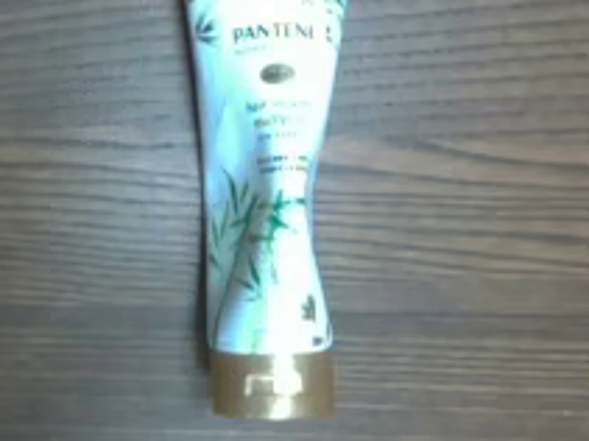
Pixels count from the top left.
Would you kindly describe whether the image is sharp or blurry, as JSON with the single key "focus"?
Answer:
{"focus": "blurry"}
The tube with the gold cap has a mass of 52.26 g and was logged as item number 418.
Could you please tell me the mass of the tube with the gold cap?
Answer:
52.26 g
depth of the spot at (565, 26) relative to the spot at (316, 57), how much more
A rough figure will do. Say it as you would aloud.
Answer:
fifty-nine millimetres
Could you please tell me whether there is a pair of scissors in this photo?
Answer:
No, there is no pair of scissors in view.
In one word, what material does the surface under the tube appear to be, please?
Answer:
Wood
